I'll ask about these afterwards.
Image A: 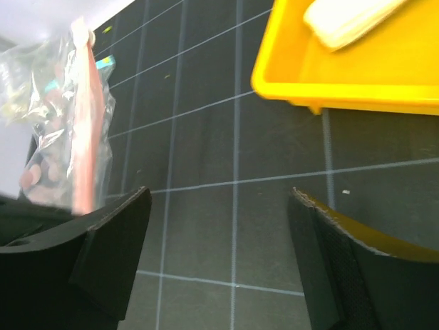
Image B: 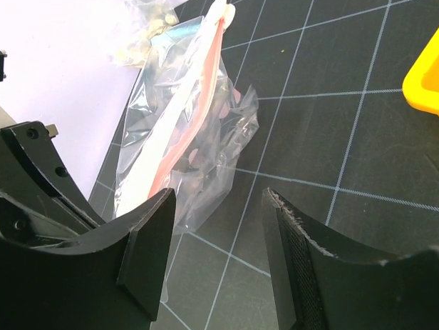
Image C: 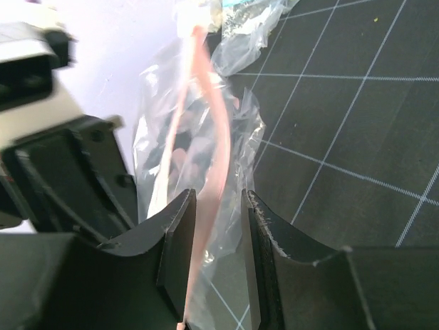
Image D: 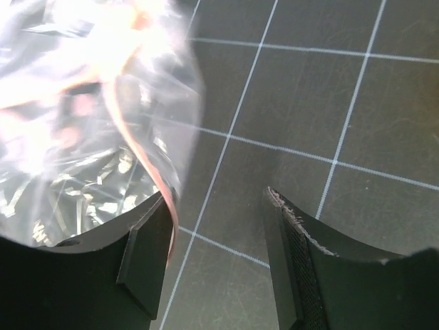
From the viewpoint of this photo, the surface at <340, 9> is 10.9 inches away.
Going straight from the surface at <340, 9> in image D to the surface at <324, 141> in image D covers 5.5 inches.
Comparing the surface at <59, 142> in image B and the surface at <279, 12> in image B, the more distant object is the surface at <59, 142> in image B.
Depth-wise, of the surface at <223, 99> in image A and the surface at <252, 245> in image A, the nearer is the surface at <252, 245> in image A.
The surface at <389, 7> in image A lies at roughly 9.0 inches from the camera.
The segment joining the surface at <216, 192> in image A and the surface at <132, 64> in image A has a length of 12.8 inches.
